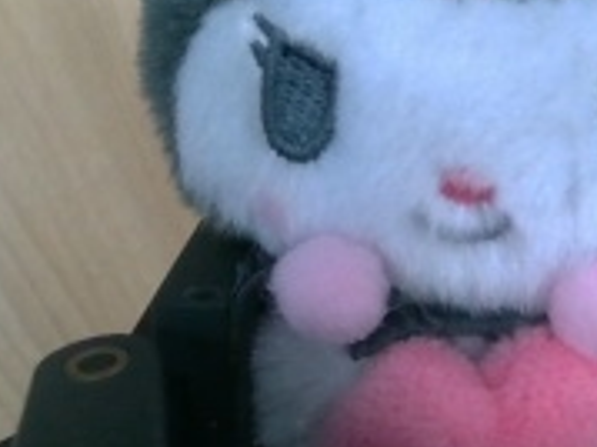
The plush toy located at <468, 141> is how far from point <321, 28>?
=> 17 millimetres.
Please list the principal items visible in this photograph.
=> Plush toy with pink pom-poms, black gripper parts, wood-grain surface
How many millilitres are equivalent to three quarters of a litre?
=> 750 millilitres
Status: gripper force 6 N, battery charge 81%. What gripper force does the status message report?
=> The reported gripper force is 6 N.
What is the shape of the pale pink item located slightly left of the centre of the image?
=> Round, like a ball
Quick one: depth of the plush toy located at <468, 141>?
=> 66 millimetres.
How far apart, point to point, are point <108, 198> and point <21, 311>?
=> 58 millimetres.
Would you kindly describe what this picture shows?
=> The picture shows a close view of a white and dark grey plush character with an embroidered face and fuzzy pink details, beside black mechanical parts and in front of a light wood-grain surface.
